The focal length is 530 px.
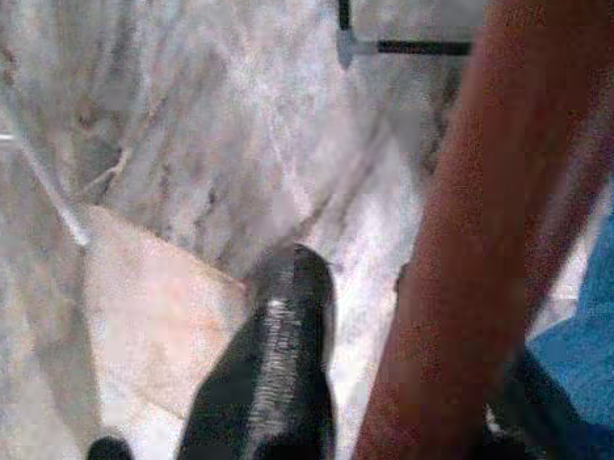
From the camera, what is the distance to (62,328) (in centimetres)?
77.0

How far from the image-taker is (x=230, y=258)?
2.453 ft

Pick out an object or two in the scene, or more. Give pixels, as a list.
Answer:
- hanger (512, 203)

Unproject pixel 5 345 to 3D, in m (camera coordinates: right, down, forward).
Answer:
(-0.442, 0.170, 0.780)

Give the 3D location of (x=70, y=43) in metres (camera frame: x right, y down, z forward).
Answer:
(-0.364, -0.286, 0.833)

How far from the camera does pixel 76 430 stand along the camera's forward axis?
29.32 inches

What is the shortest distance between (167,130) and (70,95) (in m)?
0.17

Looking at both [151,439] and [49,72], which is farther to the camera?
[49,72]

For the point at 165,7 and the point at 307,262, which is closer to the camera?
the point at 307,262

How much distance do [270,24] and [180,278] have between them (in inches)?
15.43

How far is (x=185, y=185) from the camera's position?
77.2cm

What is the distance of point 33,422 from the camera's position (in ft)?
2.48

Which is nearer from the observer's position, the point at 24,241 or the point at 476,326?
the point at 476,326

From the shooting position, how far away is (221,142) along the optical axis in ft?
2.54

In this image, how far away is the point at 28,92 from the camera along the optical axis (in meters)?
0.83

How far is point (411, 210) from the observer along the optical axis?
0.72 metres

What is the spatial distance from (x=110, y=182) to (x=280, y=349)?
2.573 ft
